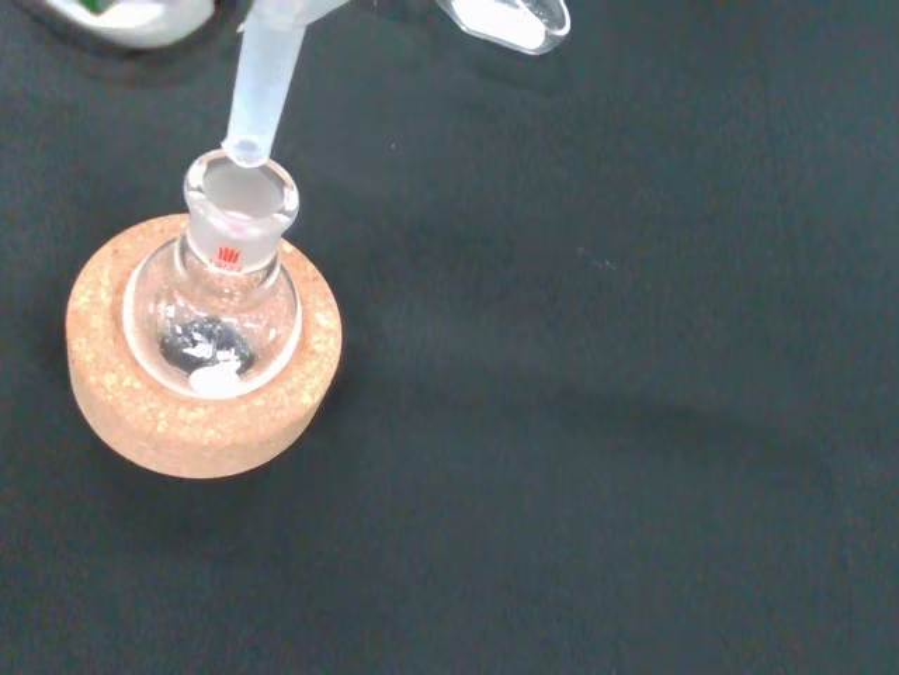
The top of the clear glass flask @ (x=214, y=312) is 90 mm above the table.
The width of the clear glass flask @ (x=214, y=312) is 43 mm.
